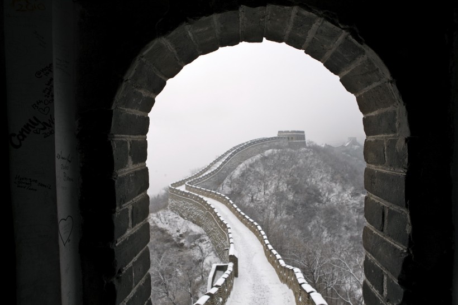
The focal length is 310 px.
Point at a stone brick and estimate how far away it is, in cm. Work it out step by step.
Location: (383, 251)
Endpoints: (362, 230), (401, 269)
Size in the image = √((401 - 362)² + (269 - 230)²) = 55 px
Physical size ≈ 22.0 cm
Depth = focal length × physical size / size in the image = 310 × 22.0 / 55 = 124.0 cm
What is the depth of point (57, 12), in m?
1.221
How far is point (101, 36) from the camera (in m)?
1.245
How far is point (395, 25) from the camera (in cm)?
119.9
